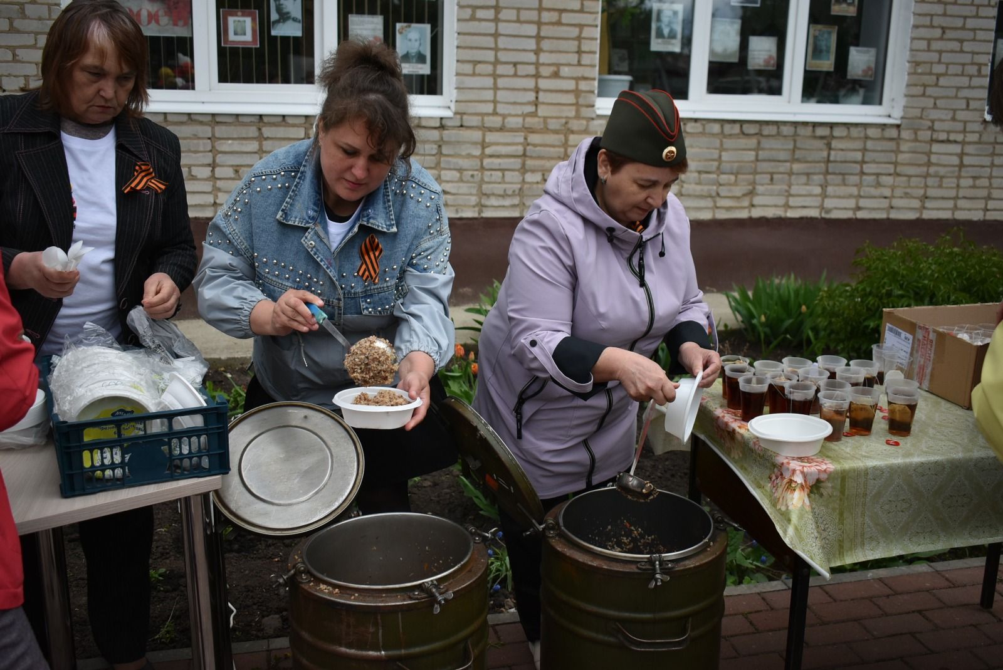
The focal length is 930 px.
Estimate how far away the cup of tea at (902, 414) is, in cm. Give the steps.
Edge pixels: (902, 386), (903, 437)
Real size ≈ 15.3 cm
Apparent size = sqrt((903 - 902)^2 + (437 - 386)^2) = 51 px
Distance from the camera = focal length * real size / apparent size = 930 * 15.3 / 51 = 279.0 cm
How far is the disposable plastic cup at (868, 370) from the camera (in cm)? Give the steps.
Edge pixels: (849, 365), (877, 365)
Real size ≈ 9.3 cm
Apparent size = 877 - 849 = 28 px
Distance from the camera = focal length * real size / apparent size = 930 * 9.3 / 28 = 308.9 cm
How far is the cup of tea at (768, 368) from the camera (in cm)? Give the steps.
Edge pixels: (754, 368), (783, 366)
Real size ≈ 9.7 cm
Apparent size = sqrt((783 - 754)^2 + (368 - 366)^2) = 29 px
Distance from the camera = focal length * real size / apparent size = 930 * 9.7 / 29 = 311.1 cm
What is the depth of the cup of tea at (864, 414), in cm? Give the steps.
Edge pixels: (865, 386), (863, 435)
Real size ≈ 14.9 cm
Apparent size = sqrt((865 - 863)^2 + (435 - 386)^2) = 49 px
Distance from the camera = focal length * real size / apparent size = 930 * 14.9 / 49 = 282.8 cm
